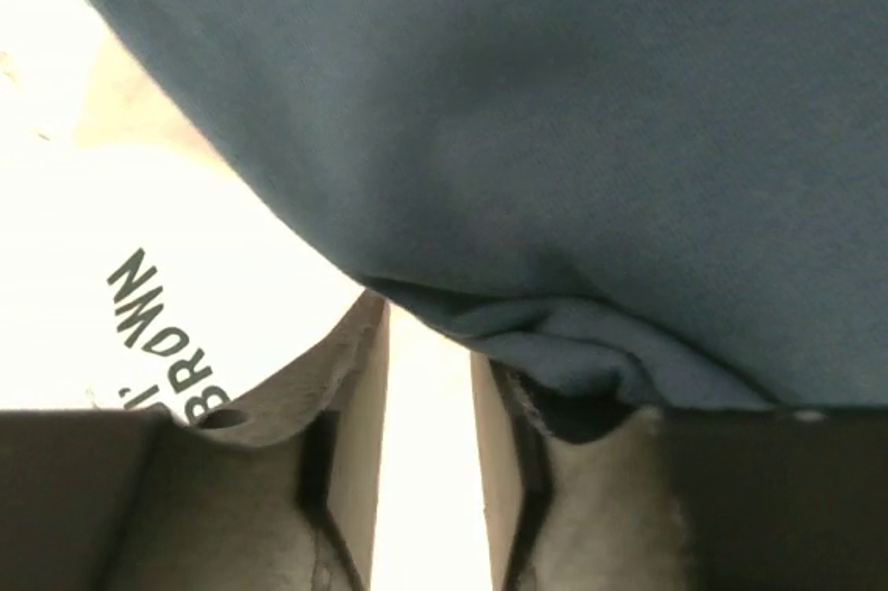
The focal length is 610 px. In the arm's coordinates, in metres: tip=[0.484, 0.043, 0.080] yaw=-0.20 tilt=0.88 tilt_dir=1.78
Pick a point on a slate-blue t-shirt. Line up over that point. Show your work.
Slate-blue t-shirt: at (565, 75)
Going straight down, the gripper lands at: (511, 265)
Offset right in the picture ≈ 0.044 m
Offset up in the picture ≈ 0.045 m
Picture right, in the arm's axes = (cos(yaw), sin(yaw)) = (cos(-0.20), sin(-0.20)) = (0.980, -0.199)
Picture up, in the arm's axes = (-sin(yaw), cos(yaw)) = (0.199, 0.980)
Move = offset right · picture right + offset up · picture up = 0.044 · (0.980, -0.199) + 0.045 · (0.199, 0.980) = (0.052, 0.035) m
Target = tip + move = (0.484, 0.043) + (0.052, 0.035) = (0.536, 0.078) m
Distance to move = √(0.052² + 0.035²) = 0.063 m
Lined up before the move (within 0.02 m)? 0.063 ≥ 0.02, so no
